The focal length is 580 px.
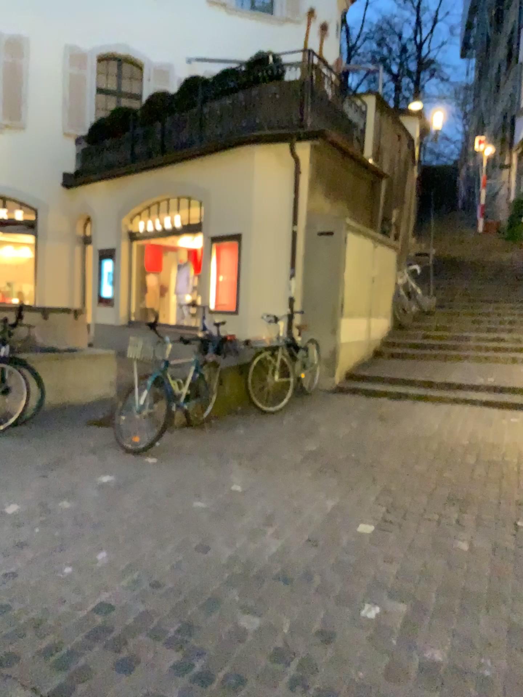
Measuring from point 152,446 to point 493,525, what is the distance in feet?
8.47

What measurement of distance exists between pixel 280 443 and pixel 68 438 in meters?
1.79

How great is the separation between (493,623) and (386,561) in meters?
0.62

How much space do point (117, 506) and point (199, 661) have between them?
60.5 inches

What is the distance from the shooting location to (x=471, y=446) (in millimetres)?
4820

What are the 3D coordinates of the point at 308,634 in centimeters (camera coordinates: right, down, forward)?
(19, 118, 235)

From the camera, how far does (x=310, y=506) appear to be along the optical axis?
3.65 metres

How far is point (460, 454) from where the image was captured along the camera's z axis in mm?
4641

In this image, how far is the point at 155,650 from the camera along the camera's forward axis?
2.23 metres

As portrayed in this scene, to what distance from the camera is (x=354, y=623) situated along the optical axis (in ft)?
7.96

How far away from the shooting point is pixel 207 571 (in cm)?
282

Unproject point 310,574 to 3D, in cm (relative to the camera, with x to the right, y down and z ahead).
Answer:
(24, 113, 281)

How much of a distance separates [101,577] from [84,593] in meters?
0.15

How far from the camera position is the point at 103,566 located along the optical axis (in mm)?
2834

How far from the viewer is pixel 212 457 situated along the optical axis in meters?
4.54

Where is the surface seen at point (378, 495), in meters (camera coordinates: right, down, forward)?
(0.78, 1.02, 3.84)

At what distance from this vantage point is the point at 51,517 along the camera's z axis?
11.1ft
